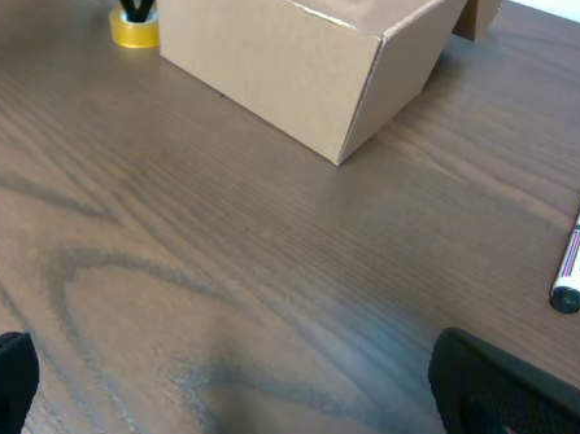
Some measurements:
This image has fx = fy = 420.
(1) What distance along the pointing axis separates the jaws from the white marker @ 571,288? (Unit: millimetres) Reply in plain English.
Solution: In the pointing direction, the distance still to close between the jaws and the white marker @ 571,288 is 124 mm.
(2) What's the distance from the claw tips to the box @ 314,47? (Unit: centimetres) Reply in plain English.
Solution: The separation between the fingertips and the box @ 314,47 measures 21.9 cm.
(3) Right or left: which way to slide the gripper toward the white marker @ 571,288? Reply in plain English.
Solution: The white marker @ 571,288 lies to the gripper's right.
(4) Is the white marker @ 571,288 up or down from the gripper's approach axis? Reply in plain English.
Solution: In the tool frame, the vertical direction toward the white marker @ 571,288 is down.
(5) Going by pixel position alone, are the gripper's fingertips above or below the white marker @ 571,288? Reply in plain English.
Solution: In the picture, the gripper's fingertips are below the white marker @ 571,288.
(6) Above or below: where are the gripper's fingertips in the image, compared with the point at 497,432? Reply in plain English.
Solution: In the image, the gripper's fingertips are above the point at 497,432.
